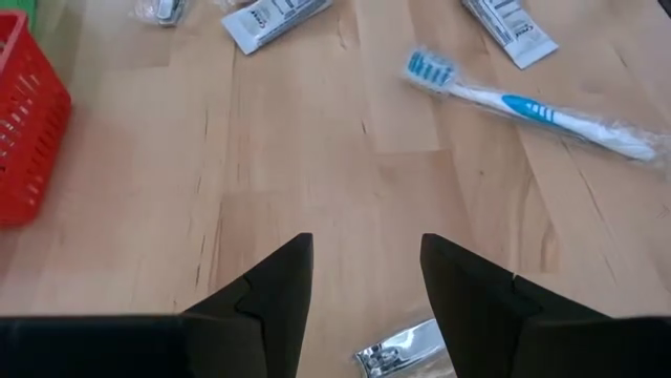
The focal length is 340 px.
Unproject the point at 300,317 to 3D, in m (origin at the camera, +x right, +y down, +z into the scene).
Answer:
(-0.010, 0.032, 0.087)

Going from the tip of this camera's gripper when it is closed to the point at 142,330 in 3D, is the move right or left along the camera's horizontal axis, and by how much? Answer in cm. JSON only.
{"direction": "left", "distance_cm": 3.0}

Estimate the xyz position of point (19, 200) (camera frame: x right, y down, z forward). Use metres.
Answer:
(-0.168, 0.004, 0.177)

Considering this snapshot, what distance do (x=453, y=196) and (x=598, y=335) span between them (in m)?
0.16

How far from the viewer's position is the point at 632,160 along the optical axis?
0.20m

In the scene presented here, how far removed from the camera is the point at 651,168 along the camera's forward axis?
20.3 centimetres

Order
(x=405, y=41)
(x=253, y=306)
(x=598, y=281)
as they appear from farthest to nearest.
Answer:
(x=405, y=41) > (x=598, y=281) > (x=253, y=306)

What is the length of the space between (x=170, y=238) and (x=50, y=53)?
18.5 centimetres

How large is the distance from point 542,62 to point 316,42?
0.535 feet

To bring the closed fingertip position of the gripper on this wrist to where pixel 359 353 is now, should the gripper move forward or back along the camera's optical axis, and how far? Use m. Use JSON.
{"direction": "forward", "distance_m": 0.044}

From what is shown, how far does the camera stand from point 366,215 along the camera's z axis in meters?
0.19

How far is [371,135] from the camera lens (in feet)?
0.70

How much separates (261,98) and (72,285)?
0.493ft

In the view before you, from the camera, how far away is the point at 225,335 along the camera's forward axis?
0.05 meters

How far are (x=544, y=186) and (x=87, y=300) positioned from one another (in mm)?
257

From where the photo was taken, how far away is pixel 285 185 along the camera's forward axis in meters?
0.20

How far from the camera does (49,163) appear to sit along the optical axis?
0.20 meters

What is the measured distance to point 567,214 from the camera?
190 millimetres

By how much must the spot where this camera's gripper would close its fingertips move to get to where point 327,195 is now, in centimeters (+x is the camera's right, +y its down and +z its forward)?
(-1.6, -1.7, 8.6)

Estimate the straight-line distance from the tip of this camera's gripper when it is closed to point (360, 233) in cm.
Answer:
7.7

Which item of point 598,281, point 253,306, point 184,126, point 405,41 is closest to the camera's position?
point 253,306

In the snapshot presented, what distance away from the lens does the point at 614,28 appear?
0.25 meters

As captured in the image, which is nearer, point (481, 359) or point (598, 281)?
point (481, 359)

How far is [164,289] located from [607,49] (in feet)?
1.09

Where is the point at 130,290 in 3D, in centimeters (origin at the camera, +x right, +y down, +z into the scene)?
(-10.7, 5.1, 17.3)

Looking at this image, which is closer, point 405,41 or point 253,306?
point 253,306

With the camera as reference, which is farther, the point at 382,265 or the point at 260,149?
the point at 260,149
